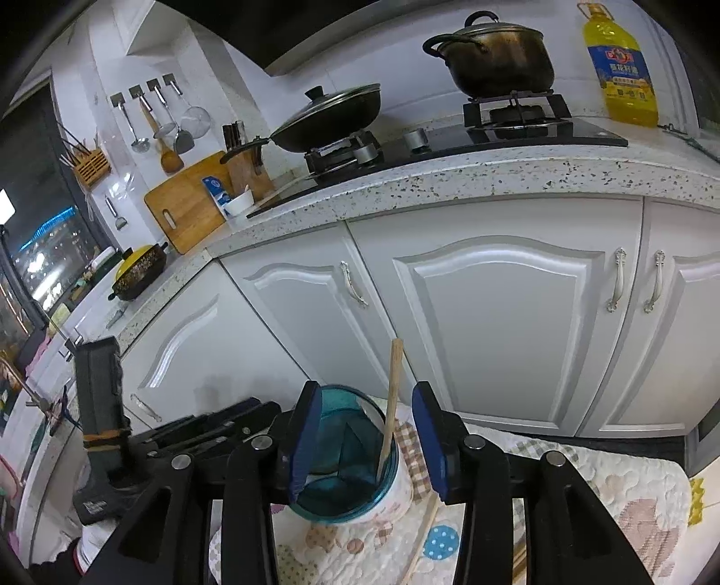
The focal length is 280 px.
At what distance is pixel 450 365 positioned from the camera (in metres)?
0.568

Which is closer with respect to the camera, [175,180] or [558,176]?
[558,176]

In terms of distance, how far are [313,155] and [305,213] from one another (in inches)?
10.74

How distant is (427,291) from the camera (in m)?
0.453

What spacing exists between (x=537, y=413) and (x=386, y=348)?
41.3cm

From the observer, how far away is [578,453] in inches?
8.35

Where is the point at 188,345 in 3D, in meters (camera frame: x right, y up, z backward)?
(-0.454, -0.069, -0.620)

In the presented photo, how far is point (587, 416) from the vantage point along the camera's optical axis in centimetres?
47.0

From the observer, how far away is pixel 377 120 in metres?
0.745

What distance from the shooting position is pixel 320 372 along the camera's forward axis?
911 mm

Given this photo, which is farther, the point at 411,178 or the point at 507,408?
the point at 507,408

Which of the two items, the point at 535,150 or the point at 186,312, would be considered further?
the point at 186,312

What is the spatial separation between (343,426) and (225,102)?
3.841 feet

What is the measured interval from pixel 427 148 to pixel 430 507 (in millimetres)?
496

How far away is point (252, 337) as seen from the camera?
2.596 feet

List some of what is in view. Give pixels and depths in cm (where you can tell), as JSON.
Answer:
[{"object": "cabinet doors", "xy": [495, 324], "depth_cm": 43.1}, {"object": "countertop", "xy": [450, 180], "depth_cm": 27.8}, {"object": "quilted cloth", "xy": [614, 480]}, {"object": "just-dropped chopstick", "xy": [390, 405]}, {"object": "pot", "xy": [500, 59]}]

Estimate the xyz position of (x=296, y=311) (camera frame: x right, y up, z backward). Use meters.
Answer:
(-0.165, 0.020, -0.681)

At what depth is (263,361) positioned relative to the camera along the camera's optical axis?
0.827 meters
